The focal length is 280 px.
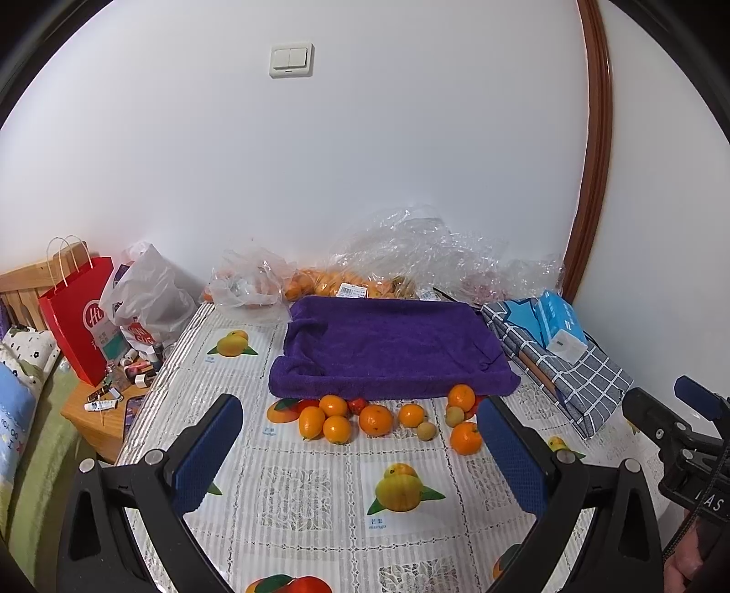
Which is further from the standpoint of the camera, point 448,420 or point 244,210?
point 244,210

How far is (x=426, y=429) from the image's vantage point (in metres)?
0.321

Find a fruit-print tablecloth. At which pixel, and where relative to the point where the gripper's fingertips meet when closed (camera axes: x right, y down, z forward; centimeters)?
(291, 498), offset (-7.3, 15.7, 11.4)

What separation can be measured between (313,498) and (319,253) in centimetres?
51.3

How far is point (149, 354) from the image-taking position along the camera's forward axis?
0.519 metres

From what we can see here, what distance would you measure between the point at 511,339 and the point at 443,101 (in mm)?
515

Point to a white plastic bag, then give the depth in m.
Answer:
(146, 295), 0.473 m

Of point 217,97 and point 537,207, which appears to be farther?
point 537,207

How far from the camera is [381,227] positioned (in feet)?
1.988

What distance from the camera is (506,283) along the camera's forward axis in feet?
2.063

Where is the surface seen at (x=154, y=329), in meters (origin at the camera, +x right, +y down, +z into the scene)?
(-0.463, 0.029, 0.510)

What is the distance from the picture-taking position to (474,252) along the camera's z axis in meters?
0.624

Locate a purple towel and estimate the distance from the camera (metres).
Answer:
(392, 347), 0.468 metres

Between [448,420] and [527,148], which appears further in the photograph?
[527,148]

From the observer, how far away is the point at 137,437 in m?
0.261

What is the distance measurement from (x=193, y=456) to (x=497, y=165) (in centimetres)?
72.3

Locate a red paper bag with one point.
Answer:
(80, 319)

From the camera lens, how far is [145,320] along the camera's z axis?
1.593 ft

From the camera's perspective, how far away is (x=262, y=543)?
19.7 centimetres

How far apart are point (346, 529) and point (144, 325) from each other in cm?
57.2

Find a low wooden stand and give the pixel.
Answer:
(105,427)

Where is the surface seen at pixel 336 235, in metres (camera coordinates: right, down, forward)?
(-0.054, -0.184, 0.618)
